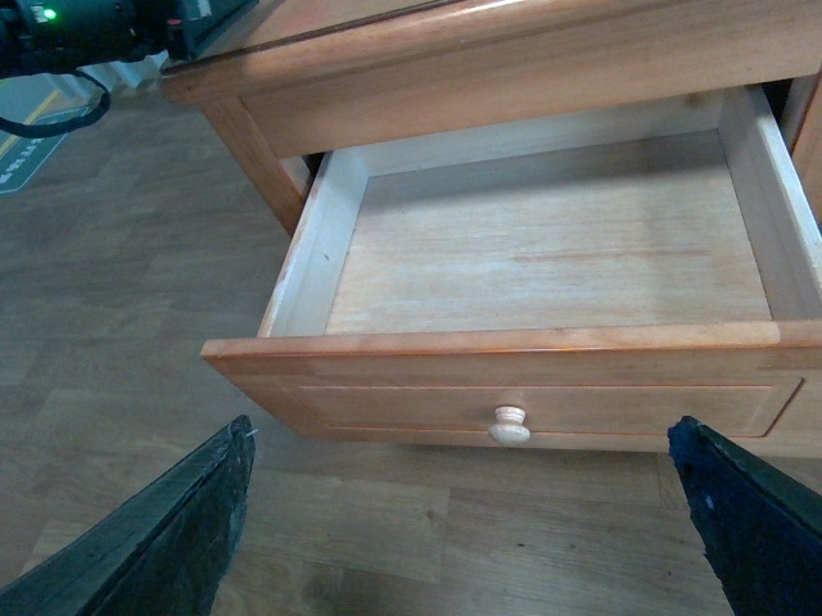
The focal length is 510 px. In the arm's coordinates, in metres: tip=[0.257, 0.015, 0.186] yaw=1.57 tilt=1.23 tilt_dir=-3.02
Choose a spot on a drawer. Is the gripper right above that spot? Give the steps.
Drawer: pixel (540, 250)
Spot straight below the gripper: below the picture
Offset right in the picture ~ 0.028 m
Offset up in the picture ~ 0.263 m
Picture right, in the arm's axes = (cos(yaw), sin(yaw)) = (cos(1.57), sin(1.57)) = (0.001, 1.000)
Picture up, in the arm's axes = (-sin(yaw), cos(yaw)) = (-1.000, 0.001)
Move = offset right * picture right + offset up * picture up = 0.028 * (0.001, 1.000) + 0.263 * (-1.000, 0.001) = (-0.263, 0.028) m
New position = tip + move = (0.257, 0.015) + (-0.263, 0.028) = (-0.006, 0.043) m
Length of the move = sqrt((-0.263)**2 + 0.028**2) = 0.264 m
Lined up (within 0.02 m)? 0.264 >= 0.02, so no
